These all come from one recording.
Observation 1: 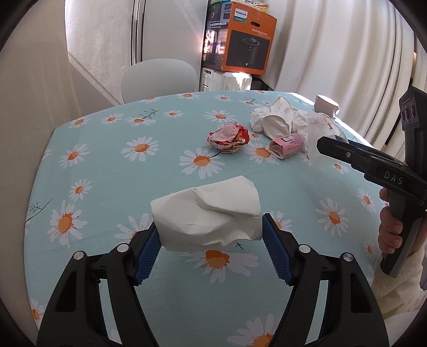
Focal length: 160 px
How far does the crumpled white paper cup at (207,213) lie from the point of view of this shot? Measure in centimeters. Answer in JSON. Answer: {"answer_cm": 9.9}
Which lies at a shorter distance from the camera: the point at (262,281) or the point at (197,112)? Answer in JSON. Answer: {"answer": "point at (262,281)"}
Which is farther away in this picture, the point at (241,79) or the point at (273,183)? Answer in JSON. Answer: {"answer": "point at (241,79)"}
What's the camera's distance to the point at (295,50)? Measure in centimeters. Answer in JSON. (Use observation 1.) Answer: {"answer_cm": 82.6}
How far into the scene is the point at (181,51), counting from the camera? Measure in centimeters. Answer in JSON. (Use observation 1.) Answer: {"answer_cm": 91.4}
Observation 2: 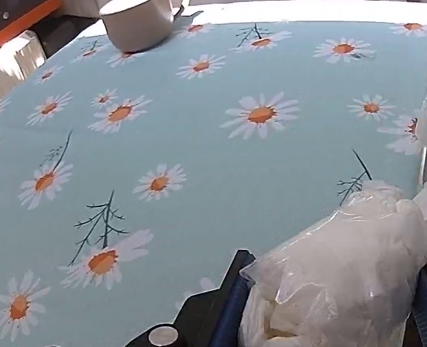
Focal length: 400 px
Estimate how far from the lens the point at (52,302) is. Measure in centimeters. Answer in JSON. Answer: {"answer_cm": 24.5}
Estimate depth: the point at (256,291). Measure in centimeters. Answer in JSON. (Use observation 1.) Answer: {"answer_cm": 11.6}
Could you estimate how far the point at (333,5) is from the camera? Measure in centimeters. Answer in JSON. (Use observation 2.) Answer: {"answer_cm": 48.7}
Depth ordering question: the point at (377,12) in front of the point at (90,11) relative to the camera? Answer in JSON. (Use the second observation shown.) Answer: {"answer": true}
